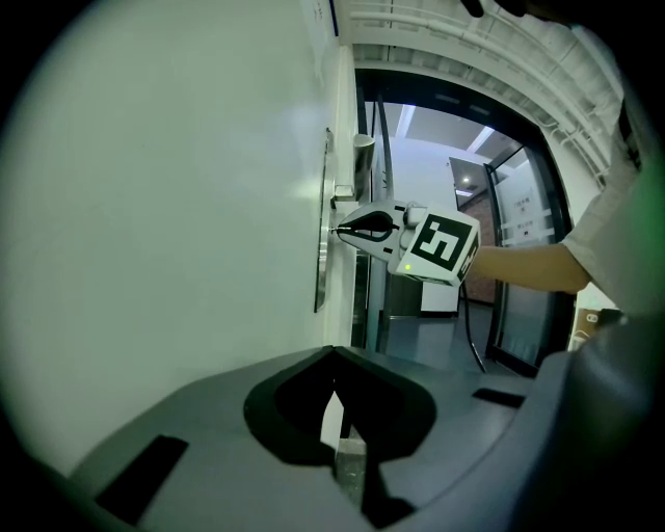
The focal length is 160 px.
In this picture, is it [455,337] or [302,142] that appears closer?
[302,142]

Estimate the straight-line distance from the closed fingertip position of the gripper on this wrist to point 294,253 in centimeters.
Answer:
9.0

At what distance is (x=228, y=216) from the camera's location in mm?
64

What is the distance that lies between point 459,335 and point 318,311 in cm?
285.1

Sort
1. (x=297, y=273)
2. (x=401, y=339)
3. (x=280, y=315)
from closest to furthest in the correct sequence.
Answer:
1. (x=280, y=315)
2. (x=297, y=273)
3. (x=401, y=339)

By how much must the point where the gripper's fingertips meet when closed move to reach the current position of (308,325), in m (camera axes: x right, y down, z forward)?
(-0.040, 0.027, 0.093)

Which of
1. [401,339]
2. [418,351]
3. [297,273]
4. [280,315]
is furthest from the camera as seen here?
[401,339]

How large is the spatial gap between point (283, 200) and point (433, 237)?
161mm

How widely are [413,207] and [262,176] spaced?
17.8 centimetres

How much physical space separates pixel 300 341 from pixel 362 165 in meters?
0.230

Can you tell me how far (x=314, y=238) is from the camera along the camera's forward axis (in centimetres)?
21.2

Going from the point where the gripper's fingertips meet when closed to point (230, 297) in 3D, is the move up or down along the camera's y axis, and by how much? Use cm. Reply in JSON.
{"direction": "up", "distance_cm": 3.8}

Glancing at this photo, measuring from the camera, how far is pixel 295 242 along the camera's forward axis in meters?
0.153

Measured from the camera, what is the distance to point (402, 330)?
235.7 centimetres

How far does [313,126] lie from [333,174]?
101 mm

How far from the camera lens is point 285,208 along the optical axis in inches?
4.89

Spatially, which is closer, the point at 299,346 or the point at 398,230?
the point at 299,346

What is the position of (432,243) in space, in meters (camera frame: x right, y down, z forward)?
(0.114, -0.026, 0.158)

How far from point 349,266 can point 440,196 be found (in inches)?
162.24

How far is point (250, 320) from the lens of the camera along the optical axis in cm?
8.6

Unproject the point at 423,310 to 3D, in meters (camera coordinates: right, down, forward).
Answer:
(1.994, 0.945, 3.060)

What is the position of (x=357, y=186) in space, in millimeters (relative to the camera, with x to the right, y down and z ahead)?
(41, -124, 225)

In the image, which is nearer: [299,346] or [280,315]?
[280,315]

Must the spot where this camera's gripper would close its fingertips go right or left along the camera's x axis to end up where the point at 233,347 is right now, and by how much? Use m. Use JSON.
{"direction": "left", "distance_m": 0.059}

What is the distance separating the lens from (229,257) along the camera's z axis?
6.7 centimetres

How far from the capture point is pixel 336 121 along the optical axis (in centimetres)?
32.4

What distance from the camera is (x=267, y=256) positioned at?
10.4 cm
